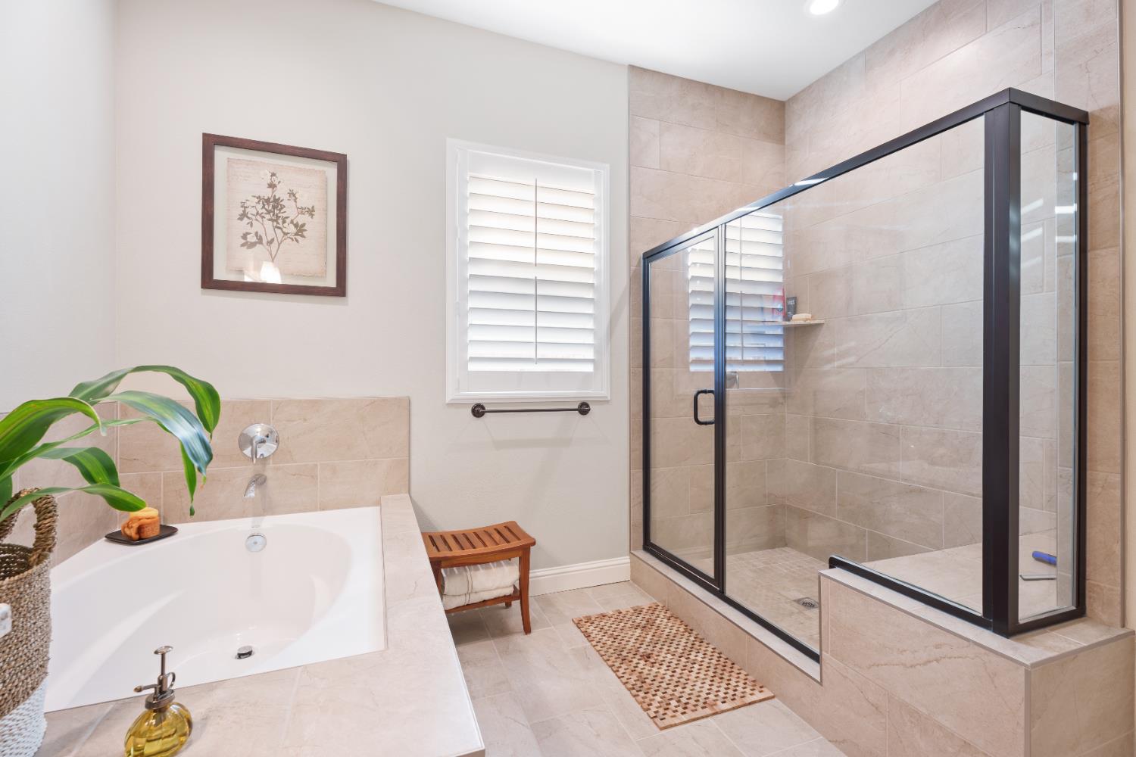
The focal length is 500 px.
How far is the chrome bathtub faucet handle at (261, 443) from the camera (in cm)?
227.7
